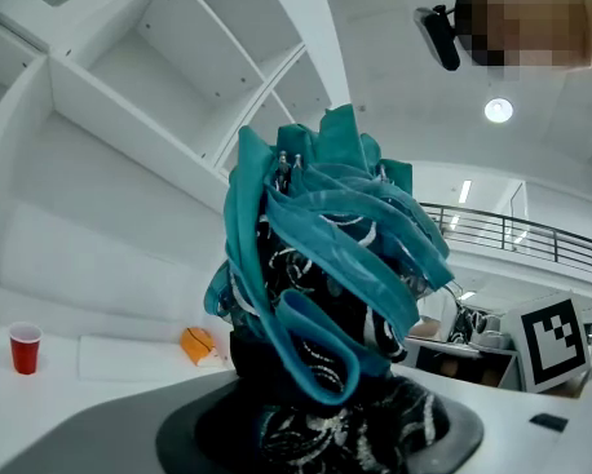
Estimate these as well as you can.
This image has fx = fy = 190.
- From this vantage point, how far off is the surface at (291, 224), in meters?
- 0.085 m
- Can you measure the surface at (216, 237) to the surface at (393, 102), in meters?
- 4.566 m
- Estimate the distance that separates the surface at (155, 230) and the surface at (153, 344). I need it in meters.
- 0.359 m
